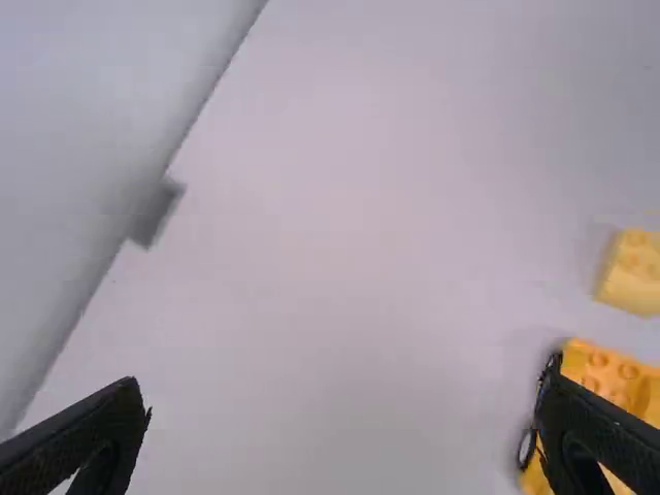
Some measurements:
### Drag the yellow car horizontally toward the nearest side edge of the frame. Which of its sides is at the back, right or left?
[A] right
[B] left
B

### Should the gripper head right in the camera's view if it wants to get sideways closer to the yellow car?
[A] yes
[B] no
A

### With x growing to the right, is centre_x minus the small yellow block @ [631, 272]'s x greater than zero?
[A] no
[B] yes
A

